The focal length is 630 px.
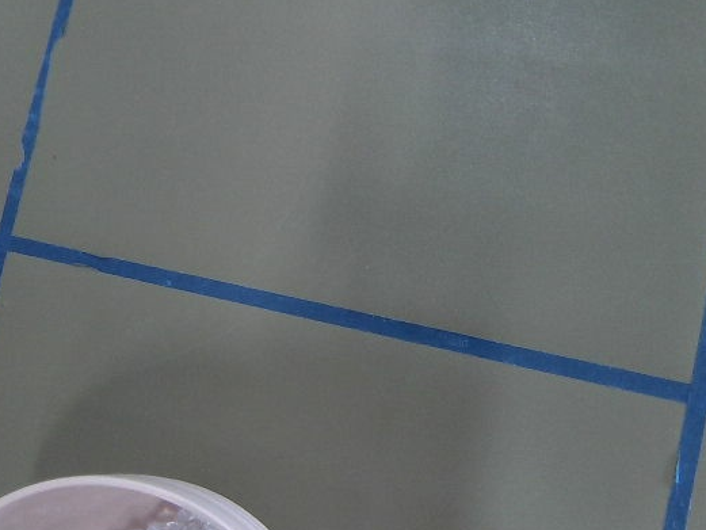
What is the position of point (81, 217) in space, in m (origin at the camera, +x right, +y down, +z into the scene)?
(-0.164, -0.029, 0.378)

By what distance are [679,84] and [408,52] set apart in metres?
0.145

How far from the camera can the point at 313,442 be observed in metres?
0.343

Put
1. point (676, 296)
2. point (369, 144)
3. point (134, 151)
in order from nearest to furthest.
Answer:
point (676, 296), point (369, 144), point (134, 151)

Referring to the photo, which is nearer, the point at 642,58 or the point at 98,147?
the point at 642,58

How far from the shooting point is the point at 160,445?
356 millimetres

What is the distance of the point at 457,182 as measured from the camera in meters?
0.344

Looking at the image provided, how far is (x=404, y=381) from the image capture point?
338mm

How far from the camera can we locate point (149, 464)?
1.168ft

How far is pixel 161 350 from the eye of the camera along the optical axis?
1.187 ft

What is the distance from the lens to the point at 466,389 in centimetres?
33.2

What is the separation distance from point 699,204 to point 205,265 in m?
0.269

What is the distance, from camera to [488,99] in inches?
13.59

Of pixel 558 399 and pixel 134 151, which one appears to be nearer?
pixel 558 399

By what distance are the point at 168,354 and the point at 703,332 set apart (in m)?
0.287

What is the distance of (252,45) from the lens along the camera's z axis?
37.1cm

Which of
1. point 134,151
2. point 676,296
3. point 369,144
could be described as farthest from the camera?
point 134,151

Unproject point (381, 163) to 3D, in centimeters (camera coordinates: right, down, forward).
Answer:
(1.6, -5.7, 35.1)

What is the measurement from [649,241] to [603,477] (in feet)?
0.403

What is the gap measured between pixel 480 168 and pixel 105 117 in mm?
228

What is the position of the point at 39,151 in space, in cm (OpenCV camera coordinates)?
(-19.4, -7.0, 38.7)

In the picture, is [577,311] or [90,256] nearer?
[577,311]

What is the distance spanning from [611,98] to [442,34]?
99mm
